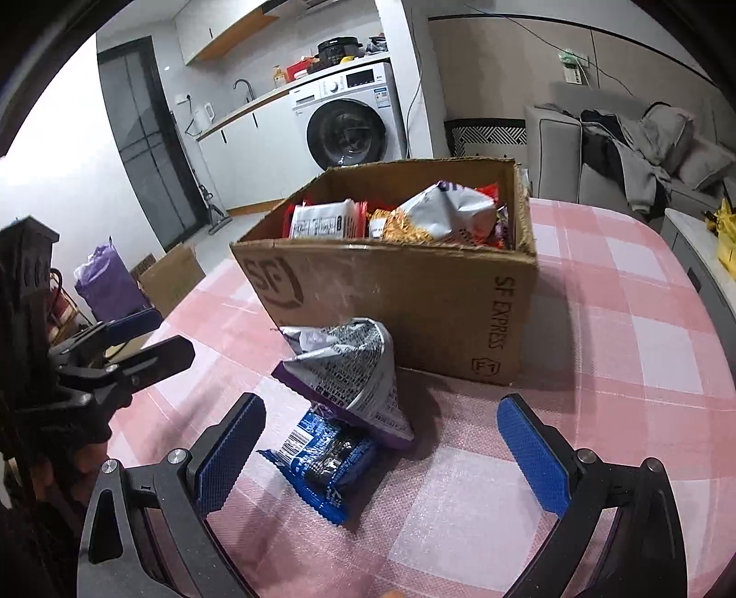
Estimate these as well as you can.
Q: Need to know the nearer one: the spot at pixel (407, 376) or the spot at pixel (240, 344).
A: Between the spot at pixel (407, 376) and the spot at pixel (240, 344), the one closer to the camera is the spot at pixel (407, 376).
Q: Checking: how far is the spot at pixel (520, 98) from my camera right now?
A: In camera coordinates, the spot at pixel (520, 98) has a depth of 1325 mm.
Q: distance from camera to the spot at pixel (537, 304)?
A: The camera is separated from the spot at pixel (537, 304) by 246 mm.
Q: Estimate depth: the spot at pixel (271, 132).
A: From the lens, the spot at pixel (271, 132) is about 1654 mm away.
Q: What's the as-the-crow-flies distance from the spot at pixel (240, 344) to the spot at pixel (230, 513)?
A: The straight-line distance between the spot at pixel (240, 344) and the spot at pixel (230, 513) is 182 mm.
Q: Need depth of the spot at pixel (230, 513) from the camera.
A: The distance between the lens and the spot at pixel (230, 513) is 156 mm.
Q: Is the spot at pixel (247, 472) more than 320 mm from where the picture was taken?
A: No
